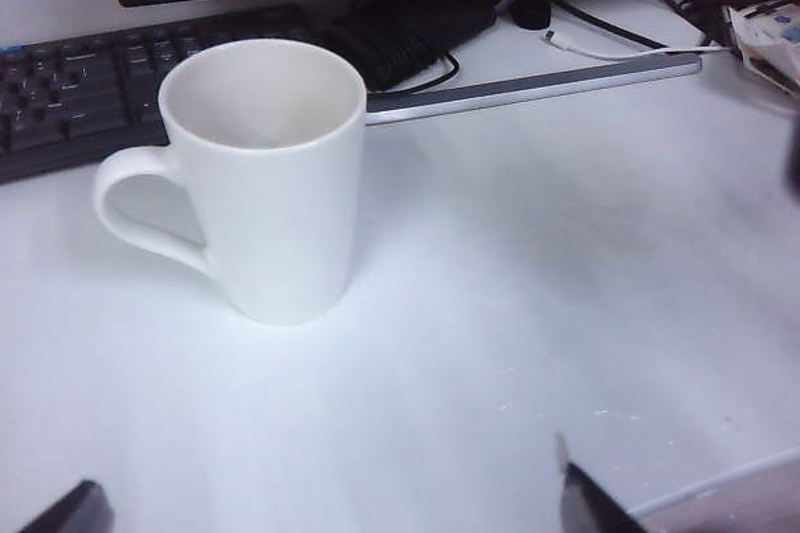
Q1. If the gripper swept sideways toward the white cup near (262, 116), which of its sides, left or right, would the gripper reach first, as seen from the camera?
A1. right

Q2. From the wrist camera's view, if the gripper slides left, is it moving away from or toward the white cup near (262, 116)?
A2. toward

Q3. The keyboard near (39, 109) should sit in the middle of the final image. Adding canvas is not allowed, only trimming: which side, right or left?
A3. right

